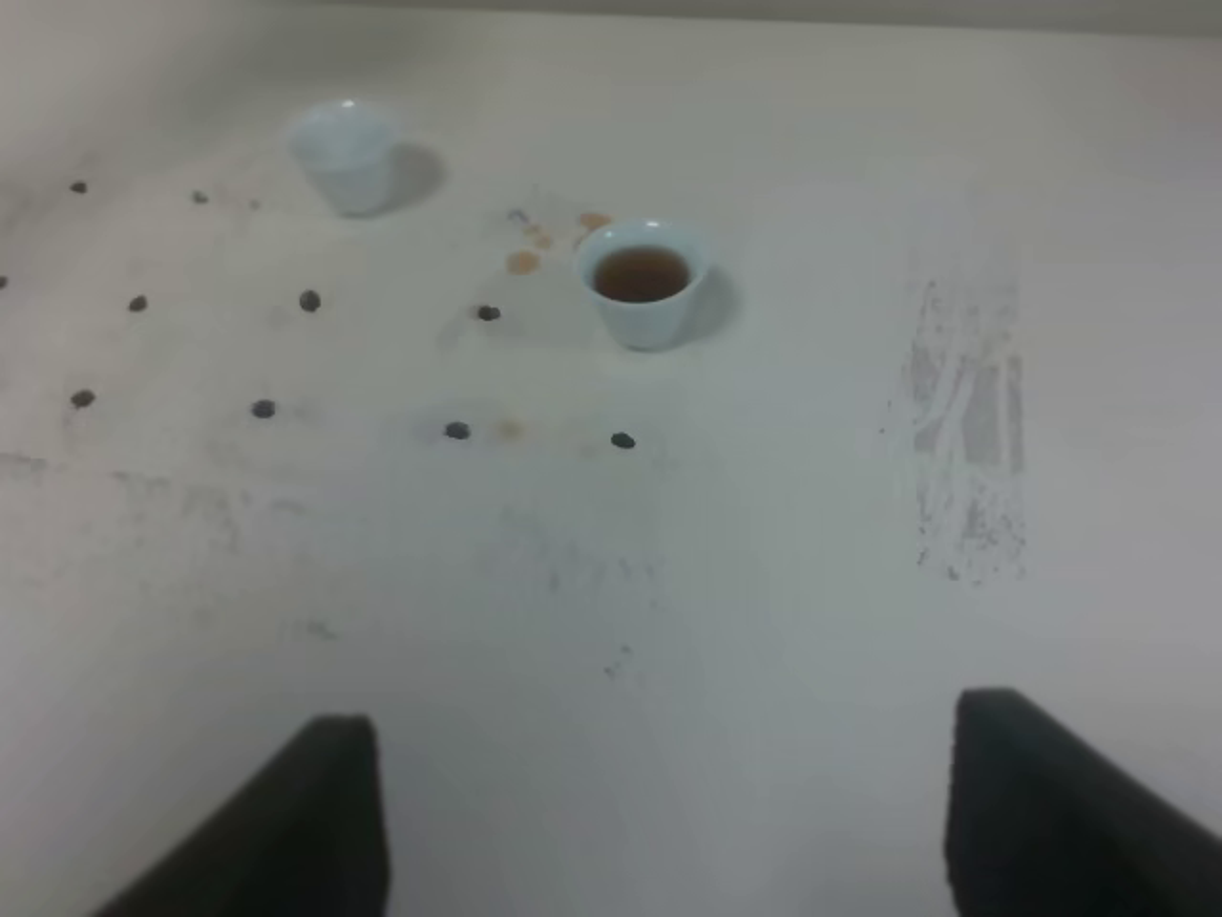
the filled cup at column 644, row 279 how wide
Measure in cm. 5.3 cm
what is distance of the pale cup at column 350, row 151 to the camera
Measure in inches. 23.9 in
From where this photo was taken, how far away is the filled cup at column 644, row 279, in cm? 52.0 cm
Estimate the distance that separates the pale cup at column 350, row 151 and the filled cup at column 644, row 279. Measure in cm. 19.2 cm
